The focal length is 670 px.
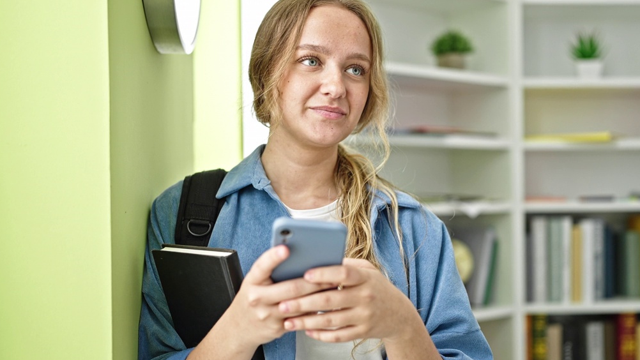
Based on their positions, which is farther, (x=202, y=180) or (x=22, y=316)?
(x=202, y=180)

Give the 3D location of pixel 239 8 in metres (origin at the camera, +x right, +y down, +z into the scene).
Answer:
(-0.20, -0.43, 1.71)

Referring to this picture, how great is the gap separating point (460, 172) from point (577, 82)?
61cm

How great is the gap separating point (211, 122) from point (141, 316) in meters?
0.64

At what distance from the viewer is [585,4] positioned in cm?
274

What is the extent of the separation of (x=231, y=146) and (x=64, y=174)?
33.0 inches

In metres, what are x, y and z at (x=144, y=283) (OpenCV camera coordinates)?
(-0.27, 0.16, 1.05)

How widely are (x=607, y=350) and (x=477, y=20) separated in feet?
4.89

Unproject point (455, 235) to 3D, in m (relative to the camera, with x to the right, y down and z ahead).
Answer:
(0.57, 0.23, 2.79)

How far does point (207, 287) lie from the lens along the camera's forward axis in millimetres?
912

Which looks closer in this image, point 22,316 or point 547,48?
point 22,316

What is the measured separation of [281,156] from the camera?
1.14 meters

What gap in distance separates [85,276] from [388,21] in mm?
2191

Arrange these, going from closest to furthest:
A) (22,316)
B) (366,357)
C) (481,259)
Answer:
(22,316) < (366,357) < (481,259)

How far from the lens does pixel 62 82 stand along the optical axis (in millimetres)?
863

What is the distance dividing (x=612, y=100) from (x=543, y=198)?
0.64m

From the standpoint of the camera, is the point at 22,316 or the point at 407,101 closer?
the point at 22,316

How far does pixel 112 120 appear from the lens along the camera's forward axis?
88 centimetres

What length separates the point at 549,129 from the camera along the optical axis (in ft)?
9.84

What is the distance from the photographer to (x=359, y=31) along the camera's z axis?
108 centimetres

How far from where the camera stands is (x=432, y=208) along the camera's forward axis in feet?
8.08

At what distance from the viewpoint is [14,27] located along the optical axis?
33.8 inches

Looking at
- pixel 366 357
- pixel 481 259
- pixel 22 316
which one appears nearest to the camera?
pixel 22 316
